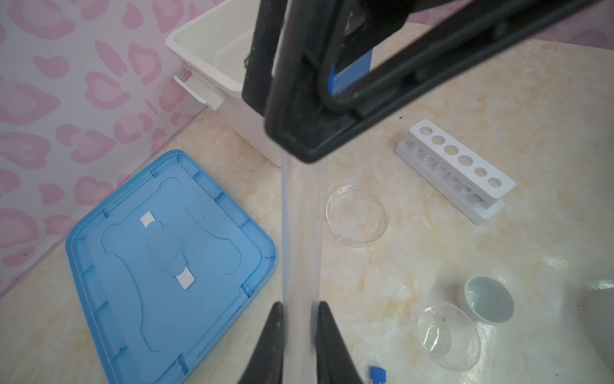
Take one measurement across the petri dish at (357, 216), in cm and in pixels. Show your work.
True span ≈ 8.6 cm
Edges: (342, 243), (368, 192)
Span in the image = √((368 - 342)² + (243 - 192)²) = 57 px
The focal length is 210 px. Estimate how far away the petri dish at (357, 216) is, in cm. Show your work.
Distance = focal length × true span / span in the image = 210 × 8.6 / 57 = 31.7 cm
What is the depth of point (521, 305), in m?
0.24
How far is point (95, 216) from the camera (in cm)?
39.8
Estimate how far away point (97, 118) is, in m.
0.39
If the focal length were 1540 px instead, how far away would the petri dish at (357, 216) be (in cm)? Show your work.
Distance = focal length × true span / span in the image = 1540 × 8.6 / 57 = 232.4 cm
